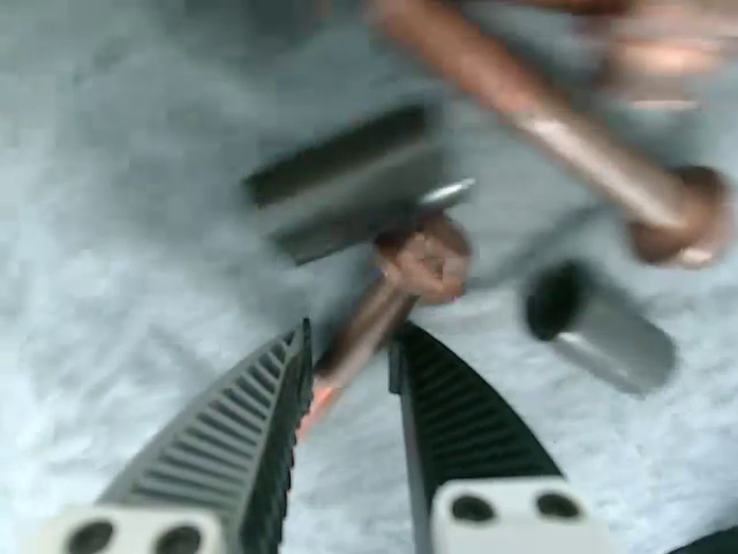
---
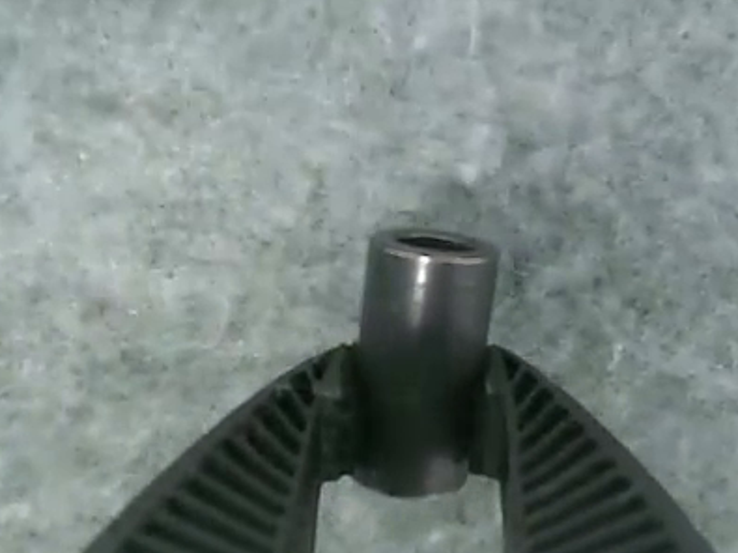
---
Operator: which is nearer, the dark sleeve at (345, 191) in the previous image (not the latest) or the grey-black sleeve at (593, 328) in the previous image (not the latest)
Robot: dark sleeve
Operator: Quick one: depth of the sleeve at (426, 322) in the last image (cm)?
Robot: 12.0
